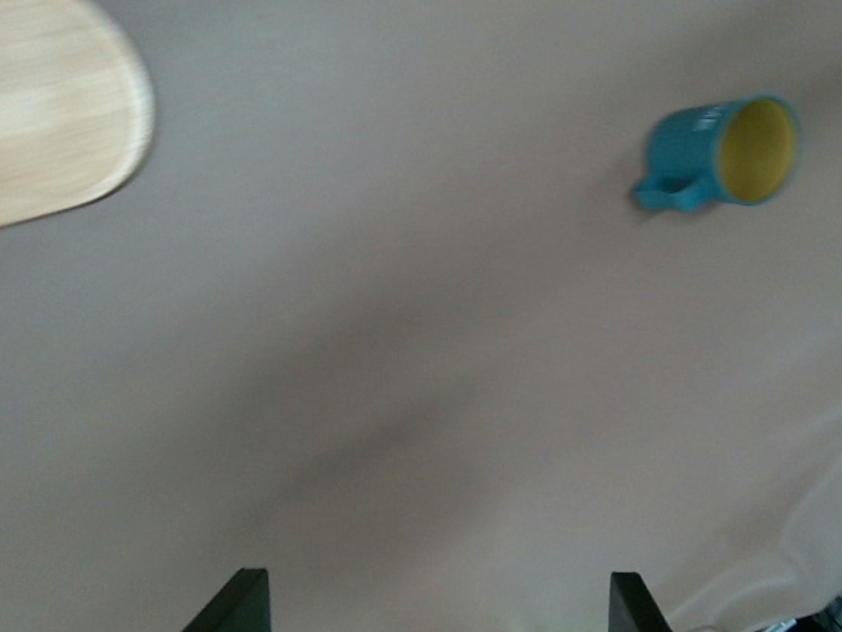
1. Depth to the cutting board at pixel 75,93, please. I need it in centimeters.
35.8 cm
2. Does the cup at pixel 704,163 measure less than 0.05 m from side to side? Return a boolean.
false
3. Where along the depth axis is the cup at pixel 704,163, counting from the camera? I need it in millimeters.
442 mm
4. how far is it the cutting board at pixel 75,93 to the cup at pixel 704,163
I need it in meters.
0.434 m
